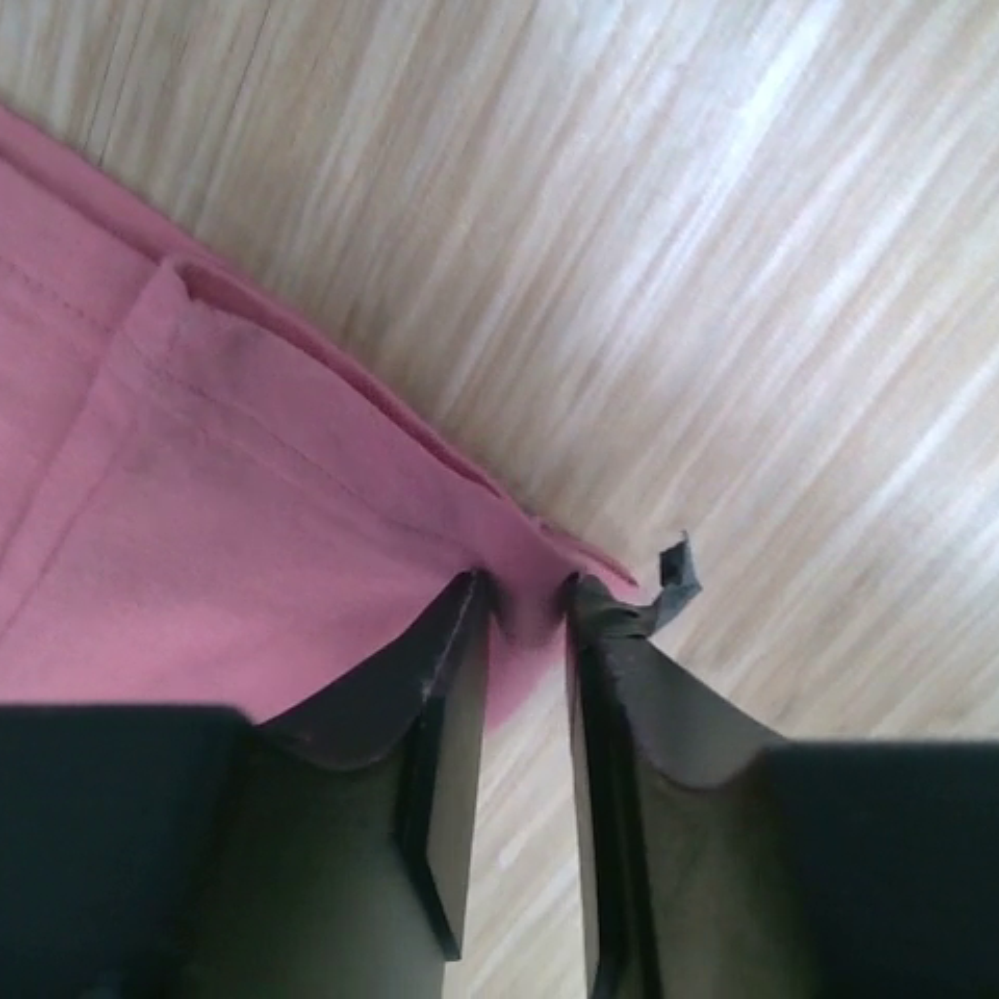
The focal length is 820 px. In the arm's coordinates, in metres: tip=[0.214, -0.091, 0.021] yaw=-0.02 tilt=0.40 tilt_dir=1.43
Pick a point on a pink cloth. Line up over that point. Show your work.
Pink cloth: pixel (146, 494)
Spot straight below the gripper: (523, 578)
Error right in the picture ≈ -0.067 m
Error up in the picture ≈ 0.019 m
Picture right, in the arm's axes = (cos(yaw), sin(yaw)) = (cos(-0.02), sin(-0.02)) = (1.000, -0.020)
Picture up, in the arm's axes = (-sin(yaw), cos(yaw)) = (0.020, 1.000)
Move = error right · picture right + error up · picture up = -0.067 · (1.000, -0.020) + 0.019 · (0.020, 1.000) = (-0.067, 0.020) m
Target = tip + move = (0.214, -0.091) + (-0.067, 0.020) = (0.147, -0.071) m
Length of the move = √((-0.067)² + 0.020²) = 0.070 m
Lined up already (within 0.02 m)? 0.070 ≥ 0.02, so no
